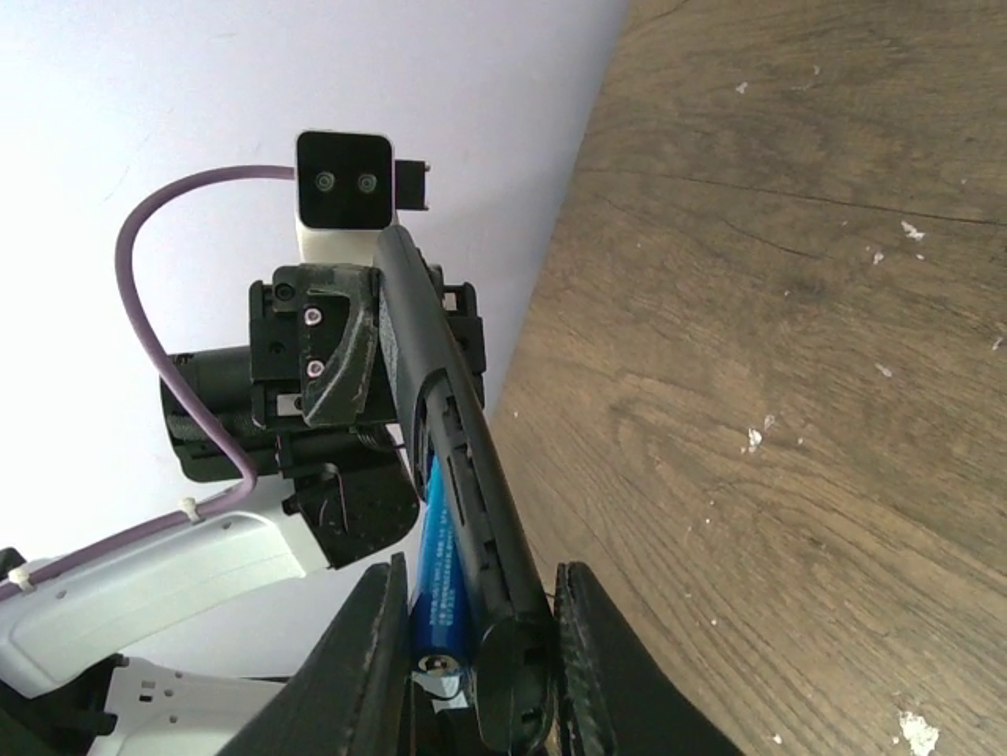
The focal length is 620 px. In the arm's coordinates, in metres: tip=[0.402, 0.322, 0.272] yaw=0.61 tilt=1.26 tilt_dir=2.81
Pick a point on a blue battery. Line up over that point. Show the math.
Blue battery: pixel (435, 575)
Where the gripper would land: (510, 599)
Offset right in the image: about -0.004 m
Offset up in the image: about 0.003 m
Image right, in the arm's axes = (cos(yaw), sin(yaw)) = (cos(0.61), sin(0.61)) = (0.820, 0.573)
Image up, in the arm's axes = (-sin(yaw), cos(yaw)) = (-0.573, 0.820)
Move = offset right * image right + offset up * image up = -0.004 * (0.820, 0.573) + 0.003 * (-0.573, 0.820) = (-0.005, 0.000) m
Target = tip + move = (0.402, 0.322) + (-0.005, 0.000) = (0.397, 0.322) m
Distance to move = sqrt((-0.005)^2 + 0.000^2) = 0.005 m
Lined up before the move (within 0.02 m)? 0.005 < 0.02, so yes
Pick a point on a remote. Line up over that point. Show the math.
Remote: pixel (447, 418)
Where the gripper would land: (510, 599)
Offset right in the image: about -0.014 m
Offset up in the image: about 0.034 m
Image right, in the arm's axes = (cos(yaw), sin(yaw)) = (cos(0.61), sin(0.61)) = (0.820, 0.573)
Image up, in the arm's axes = (-sin(yaw), cos(yaw)) = (-0.573, 0.820)
Move = offset right * image right + offset up * image up = -0.014 * (0.820, 0.573) + 0.034 * (-0.573, 0.820) = (-0.031, 0.020) m
Target = tip + move = (0.402, 0.322) + (-0.031, 0.020) = (0.371, 0.342) m
Distance to move = sqrt((-0.031)^2 + 0.020^2) = 0.037 m
Lined up before the move (within 0.02 m)? 0.037 >= 0.02, so no
